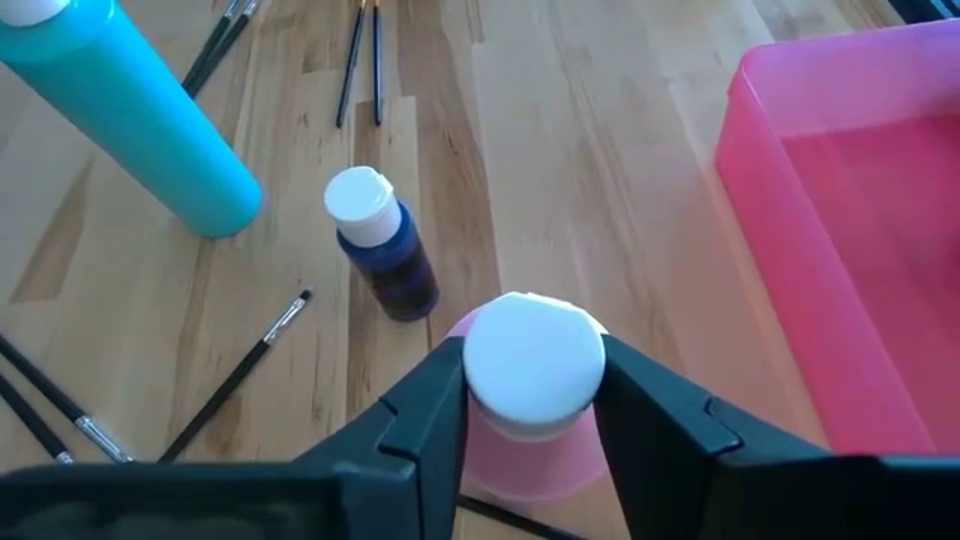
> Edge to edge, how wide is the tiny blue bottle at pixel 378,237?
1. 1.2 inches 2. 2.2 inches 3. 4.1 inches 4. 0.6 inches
1
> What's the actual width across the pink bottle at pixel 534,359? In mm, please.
22 millimetres.
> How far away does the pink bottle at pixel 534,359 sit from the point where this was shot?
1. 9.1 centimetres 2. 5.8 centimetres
1
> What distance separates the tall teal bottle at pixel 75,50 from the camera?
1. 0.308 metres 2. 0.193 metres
2
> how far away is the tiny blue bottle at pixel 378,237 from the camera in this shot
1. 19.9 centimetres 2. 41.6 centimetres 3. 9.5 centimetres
1
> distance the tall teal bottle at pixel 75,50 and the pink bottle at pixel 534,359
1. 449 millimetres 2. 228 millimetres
2
